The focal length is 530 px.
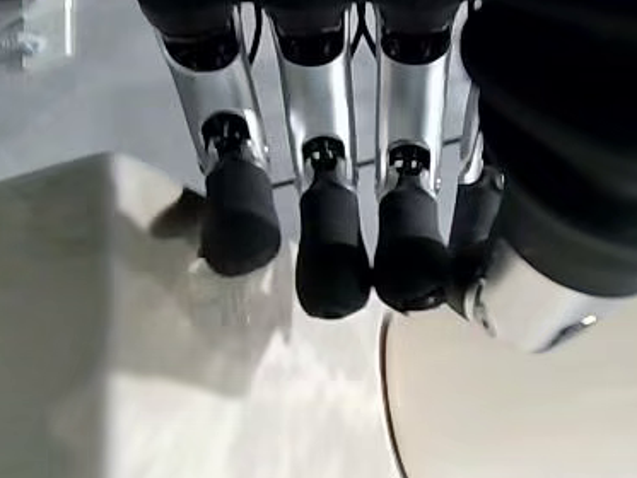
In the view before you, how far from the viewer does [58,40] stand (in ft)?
2.47

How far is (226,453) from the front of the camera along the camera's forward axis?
10.5 cm

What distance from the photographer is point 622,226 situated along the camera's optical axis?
6.2 cm

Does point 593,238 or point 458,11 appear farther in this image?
point 458,11

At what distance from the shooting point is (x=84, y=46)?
74.2 cm

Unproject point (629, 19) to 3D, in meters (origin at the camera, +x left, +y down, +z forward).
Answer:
(-0.029, -0.021, 0.047)

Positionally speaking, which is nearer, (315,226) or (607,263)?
(607,263)

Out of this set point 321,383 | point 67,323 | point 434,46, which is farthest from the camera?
point 321,383

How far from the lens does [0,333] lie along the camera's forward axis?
92mm

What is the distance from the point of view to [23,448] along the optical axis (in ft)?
0.28

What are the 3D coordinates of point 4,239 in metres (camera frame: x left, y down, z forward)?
(0.054, 0.000, 0.099)

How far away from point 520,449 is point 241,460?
123 mm

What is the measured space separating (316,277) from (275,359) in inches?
1.04

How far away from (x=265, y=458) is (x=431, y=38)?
0.324ft

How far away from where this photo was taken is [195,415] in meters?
0.10

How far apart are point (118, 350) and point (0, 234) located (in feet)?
0.10

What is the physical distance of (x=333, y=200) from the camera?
135mm
